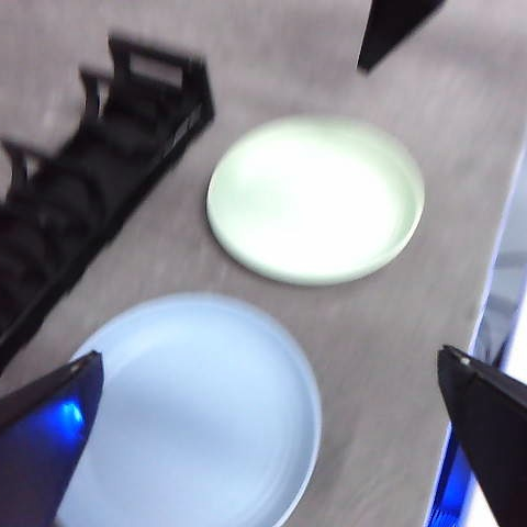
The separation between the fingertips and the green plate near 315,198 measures 37.5 centimetres.
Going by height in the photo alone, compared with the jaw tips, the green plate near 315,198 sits higher.
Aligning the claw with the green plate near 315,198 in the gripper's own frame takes 4.3 centimetres right and 3.9 centimetres down.
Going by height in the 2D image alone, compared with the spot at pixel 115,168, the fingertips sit lower.
